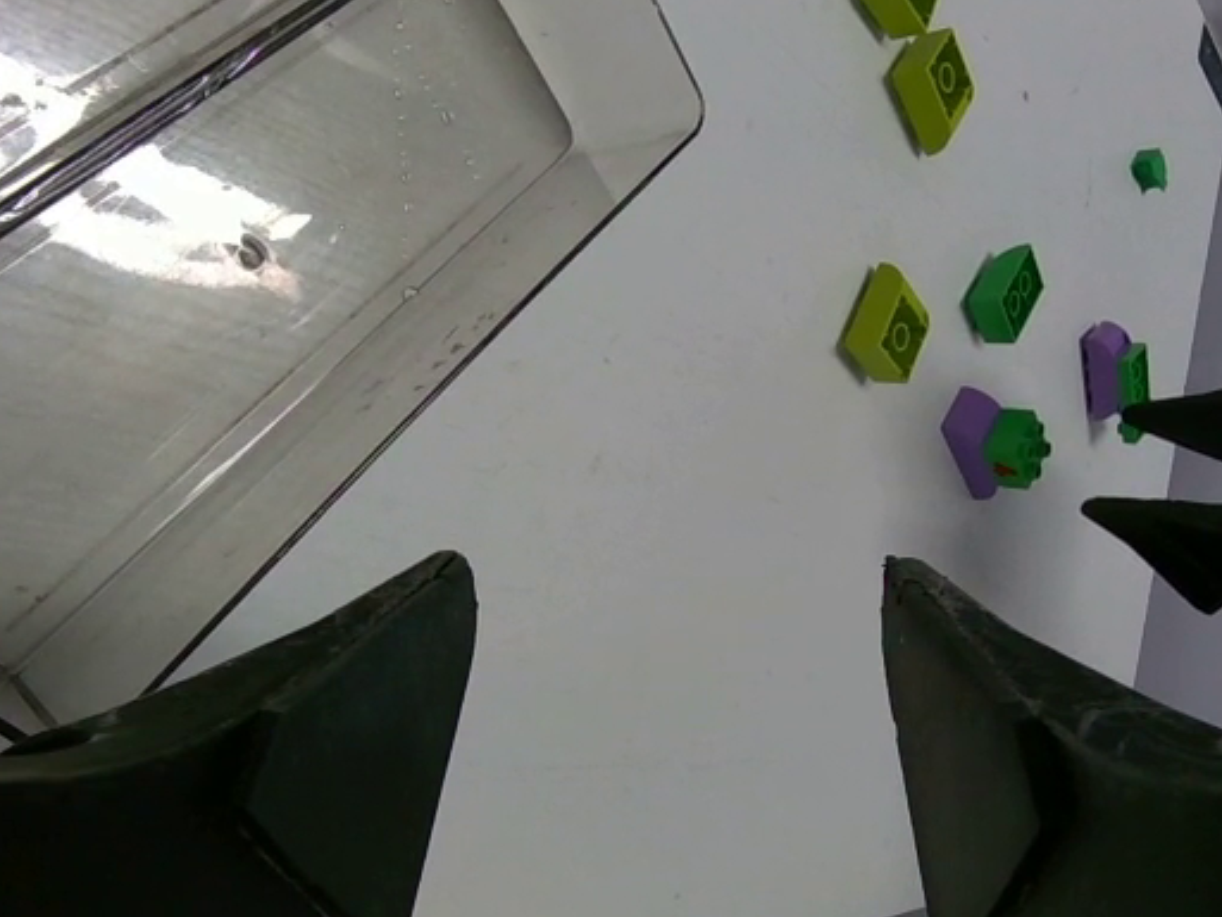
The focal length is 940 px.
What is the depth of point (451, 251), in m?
0.285
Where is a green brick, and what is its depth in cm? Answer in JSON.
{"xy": [1004, 294], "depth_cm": 50.7}
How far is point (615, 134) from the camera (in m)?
0.301
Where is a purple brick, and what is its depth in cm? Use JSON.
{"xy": [973, 413], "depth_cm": 51.3}
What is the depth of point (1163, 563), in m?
0.465
